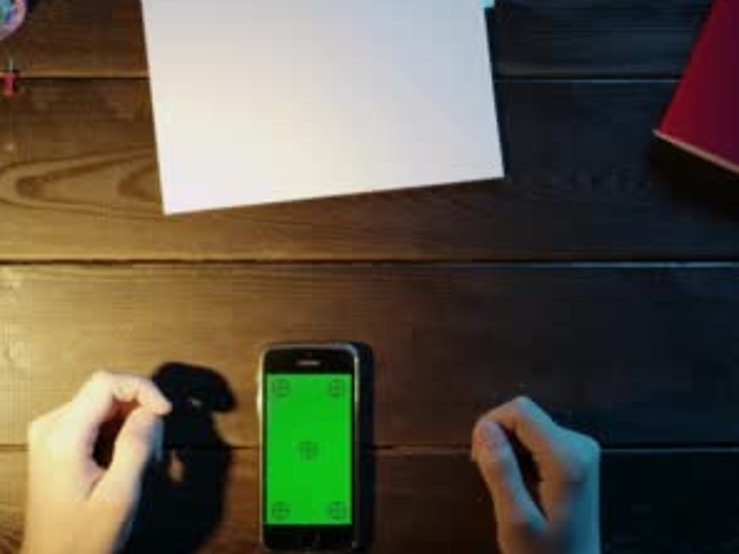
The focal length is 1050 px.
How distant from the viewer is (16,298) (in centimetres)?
82

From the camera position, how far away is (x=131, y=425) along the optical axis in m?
0.75

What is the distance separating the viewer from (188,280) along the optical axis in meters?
0.83

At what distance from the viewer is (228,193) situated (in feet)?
2.71

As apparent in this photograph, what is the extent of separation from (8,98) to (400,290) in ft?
1.14

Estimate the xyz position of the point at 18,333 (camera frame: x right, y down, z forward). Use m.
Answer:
(-0.28, 0.04, 0.82)

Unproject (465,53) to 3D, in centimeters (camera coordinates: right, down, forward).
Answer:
(8, -18, 85)

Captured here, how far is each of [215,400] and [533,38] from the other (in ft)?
1.27

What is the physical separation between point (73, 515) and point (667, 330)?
486 millimetres

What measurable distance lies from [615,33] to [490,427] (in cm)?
34

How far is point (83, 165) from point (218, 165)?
11 cm

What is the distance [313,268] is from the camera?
2.76 feet

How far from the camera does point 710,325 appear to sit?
874 mm

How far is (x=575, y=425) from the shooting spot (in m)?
0.86

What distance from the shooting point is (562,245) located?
0.86 meters

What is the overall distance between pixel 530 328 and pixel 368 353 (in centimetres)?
13

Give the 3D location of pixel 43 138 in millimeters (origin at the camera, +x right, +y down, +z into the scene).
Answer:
(-260, -111, 824)

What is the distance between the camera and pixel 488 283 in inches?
33.8
